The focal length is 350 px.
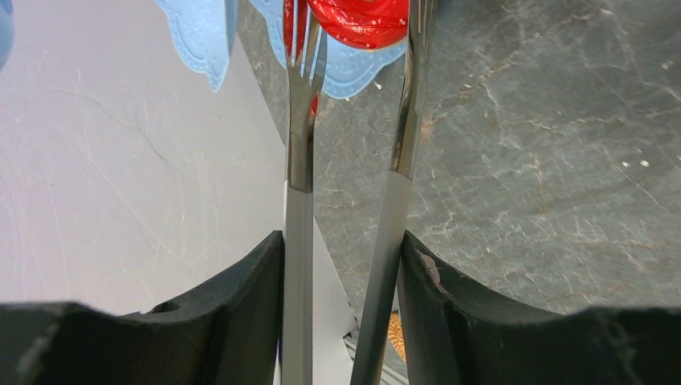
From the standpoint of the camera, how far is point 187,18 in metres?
0.250

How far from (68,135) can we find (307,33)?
0.426 m

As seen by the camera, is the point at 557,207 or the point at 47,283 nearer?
the point at 557,207

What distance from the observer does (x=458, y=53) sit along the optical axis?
0.712ft

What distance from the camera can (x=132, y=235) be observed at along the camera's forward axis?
1.516 feet

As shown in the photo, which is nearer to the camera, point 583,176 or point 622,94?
point 622,94

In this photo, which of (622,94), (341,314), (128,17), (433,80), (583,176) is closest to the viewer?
(622,94)

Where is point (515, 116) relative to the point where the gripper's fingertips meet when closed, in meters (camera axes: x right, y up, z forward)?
(0.103, 0.064, 0.056)

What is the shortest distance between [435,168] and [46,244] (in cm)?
46.2

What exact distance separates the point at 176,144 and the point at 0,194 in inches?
7.70

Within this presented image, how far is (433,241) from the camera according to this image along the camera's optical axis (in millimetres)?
314

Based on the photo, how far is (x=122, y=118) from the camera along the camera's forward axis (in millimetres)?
458

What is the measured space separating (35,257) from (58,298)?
0.057 m

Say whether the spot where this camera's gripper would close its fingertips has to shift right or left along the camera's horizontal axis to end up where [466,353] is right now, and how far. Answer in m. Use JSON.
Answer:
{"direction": "right", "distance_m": 0.023}

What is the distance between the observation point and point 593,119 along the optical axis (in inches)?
6.83

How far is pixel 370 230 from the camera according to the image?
39.6 centimetres

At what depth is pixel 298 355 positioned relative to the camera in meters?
0.119

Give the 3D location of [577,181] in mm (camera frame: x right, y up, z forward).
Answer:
(129, 7, 192)

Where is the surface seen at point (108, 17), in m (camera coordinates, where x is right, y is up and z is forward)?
(-0.311, 0.231, 0.449)

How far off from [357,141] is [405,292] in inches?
9.45

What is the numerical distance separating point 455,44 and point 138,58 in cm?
43.9

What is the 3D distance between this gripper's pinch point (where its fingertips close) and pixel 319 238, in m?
0.383

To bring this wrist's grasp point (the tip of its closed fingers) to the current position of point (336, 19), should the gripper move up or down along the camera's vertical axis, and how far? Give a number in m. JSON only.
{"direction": "up", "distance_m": 0.103}

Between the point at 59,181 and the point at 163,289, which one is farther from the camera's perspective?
the point at 163,289

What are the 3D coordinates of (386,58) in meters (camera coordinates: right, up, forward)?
(0.029, 0.095, 0.244)

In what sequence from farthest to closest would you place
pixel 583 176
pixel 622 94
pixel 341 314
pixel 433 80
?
pixel 341 314 → pixel 433 80 → pixel 583 176 → pixel 622 94

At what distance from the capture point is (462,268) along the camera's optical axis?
0.976ft
